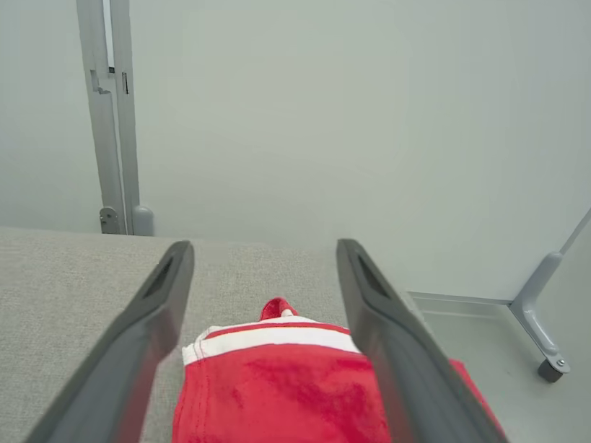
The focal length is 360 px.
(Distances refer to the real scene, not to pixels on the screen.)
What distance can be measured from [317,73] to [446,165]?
0.335 m

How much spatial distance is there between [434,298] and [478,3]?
671 mm

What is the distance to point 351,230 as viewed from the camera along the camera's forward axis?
0.817 metres

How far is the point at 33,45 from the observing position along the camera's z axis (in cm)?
51.5

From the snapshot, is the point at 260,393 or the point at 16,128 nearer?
the point at 260,393

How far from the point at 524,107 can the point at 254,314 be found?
66.7 centimetres

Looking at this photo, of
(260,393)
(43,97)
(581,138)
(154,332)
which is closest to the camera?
(154,332)

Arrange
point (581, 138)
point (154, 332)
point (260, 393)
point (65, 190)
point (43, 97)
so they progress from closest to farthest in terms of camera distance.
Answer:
1. point (154, 332)
2. point (260, 393)
3. point (43, 97)
4. point (65, 190)
5. point (581, 138)

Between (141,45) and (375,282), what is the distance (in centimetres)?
61.0

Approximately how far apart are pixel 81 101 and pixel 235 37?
0.948 ft

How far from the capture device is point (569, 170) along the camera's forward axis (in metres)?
0.815

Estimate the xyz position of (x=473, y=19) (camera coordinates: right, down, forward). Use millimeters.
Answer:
(291, -331, 611)

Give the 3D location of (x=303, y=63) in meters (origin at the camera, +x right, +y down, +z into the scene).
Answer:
(0.014, -0.269, 0.610)

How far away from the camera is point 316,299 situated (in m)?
0.400

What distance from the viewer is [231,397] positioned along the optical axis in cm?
23.4

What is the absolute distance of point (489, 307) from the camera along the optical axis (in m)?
1.036

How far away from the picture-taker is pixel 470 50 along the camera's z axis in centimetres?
64.0

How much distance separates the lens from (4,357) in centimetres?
25.3

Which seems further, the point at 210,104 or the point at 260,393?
the point at 210,104

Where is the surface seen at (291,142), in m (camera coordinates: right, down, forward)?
(-0.007, -0.151, 0.686)

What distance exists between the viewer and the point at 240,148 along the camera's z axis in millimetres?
676

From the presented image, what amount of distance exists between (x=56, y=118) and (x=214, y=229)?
1.212 ft
